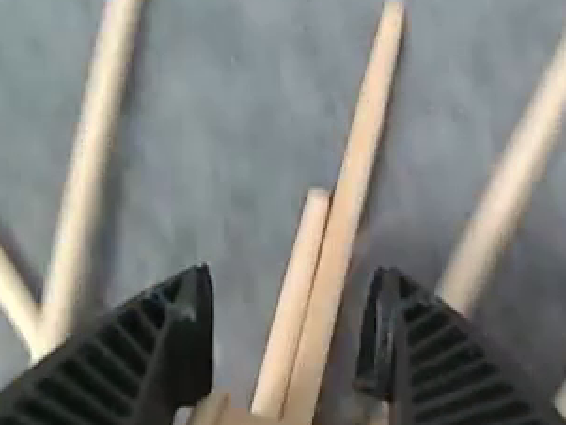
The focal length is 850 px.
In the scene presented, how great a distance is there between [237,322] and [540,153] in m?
0.064

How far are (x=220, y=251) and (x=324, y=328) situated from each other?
2.4 centimetres

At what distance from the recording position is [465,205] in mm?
158

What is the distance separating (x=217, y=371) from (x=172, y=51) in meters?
0.063

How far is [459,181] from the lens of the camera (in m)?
0.158

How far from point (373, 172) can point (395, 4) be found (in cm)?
3.4

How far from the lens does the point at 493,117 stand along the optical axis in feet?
0.522

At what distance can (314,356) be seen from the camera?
0.519 feet

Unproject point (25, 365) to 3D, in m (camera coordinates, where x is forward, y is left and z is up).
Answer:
(0.163, 0.048, -0.029)

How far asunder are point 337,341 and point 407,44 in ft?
0.191

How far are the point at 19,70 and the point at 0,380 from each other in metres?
0.061

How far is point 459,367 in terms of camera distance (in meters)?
0.106

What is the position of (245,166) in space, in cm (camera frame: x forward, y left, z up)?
(16.4, 0.7, 0.9)

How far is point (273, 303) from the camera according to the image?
160 millimetres

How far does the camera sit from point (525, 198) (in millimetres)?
157

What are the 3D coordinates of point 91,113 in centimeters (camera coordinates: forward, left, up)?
(16.8, 3.8, 2.0)

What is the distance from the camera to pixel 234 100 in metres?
0.166

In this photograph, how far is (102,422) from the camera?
0.097 metres
